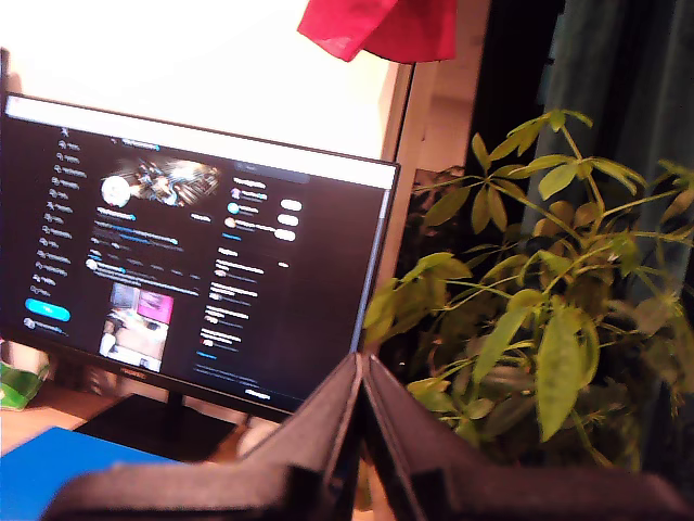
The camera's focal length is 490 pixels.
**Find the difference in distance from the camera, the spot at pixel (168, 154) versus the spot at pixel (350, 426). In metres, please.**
0.511

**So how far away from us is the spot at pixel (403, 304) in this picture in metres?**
0.585

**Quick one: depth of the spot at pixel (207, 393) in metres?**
0.607

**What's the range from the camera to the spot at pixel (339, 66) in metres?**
0.675

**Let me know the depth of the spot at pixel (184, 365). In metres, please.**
0.613

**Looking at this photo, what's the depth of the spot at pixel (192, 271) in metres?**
0.609

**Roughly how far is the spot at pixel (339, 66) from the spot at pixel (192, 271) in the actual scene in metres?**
0.338

